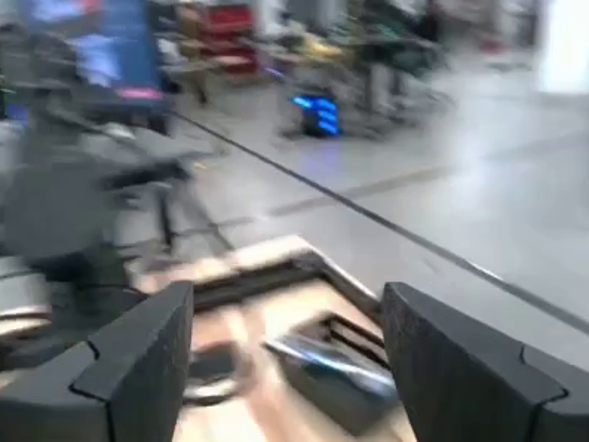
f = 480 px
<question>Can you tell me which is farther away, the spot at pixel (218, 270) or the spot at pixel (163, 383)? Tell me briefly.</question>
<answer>The spot at pixel (218, 270) is further away.</answer>
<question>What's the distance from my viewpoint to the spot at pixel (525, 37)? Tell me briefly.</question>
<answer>6.17 metres, roughly.</answer>
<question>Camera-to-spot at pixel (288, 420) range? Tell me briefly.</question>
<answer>The depth is 0.55 metres.</answer>
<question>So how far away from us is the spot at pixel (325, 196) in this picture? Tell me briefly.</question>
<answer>The depth is 3.69 metres.</answer>
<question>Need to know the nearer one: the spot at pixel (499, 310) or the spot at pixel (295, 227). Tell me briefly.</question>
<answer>The spot at pixel (499, 310), it seems.</answer>
